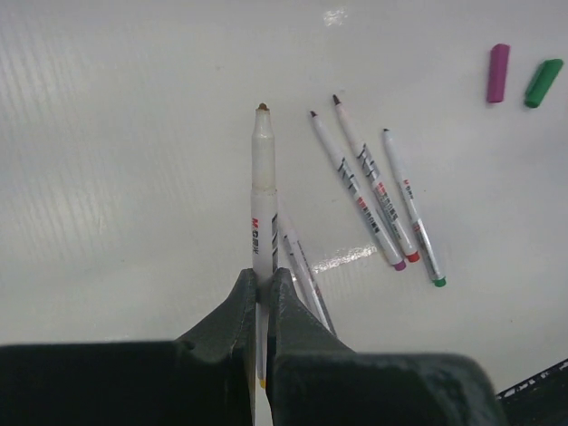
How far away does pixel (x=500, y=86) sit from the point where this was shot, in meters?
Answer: Pixel (x=500, y=86) sits about 0.267 metres away.
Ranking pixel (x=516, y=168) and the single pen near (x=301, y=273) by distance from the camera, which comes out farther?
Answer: Pixel (x=516, y=168) is the more distant one.
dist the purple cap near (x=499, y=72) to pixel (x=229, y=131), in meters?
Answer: I get 0.211 metres.
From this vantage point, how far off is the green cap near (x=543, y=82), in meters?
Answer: It's about 0.278 metres away.
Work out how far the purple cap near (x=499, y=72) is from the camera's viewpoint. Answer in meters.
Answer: Approximately 0.266 metres.
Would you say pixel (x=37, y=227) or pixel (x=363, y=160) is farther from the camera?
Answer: Pixel (x=363, y=160), I'd say.
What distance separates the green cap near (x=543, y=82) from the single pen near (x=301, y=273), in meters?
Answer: I get 0.248 metres.
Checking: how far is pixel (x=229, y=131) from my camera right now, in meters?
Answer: Maybe 0.221 metres.
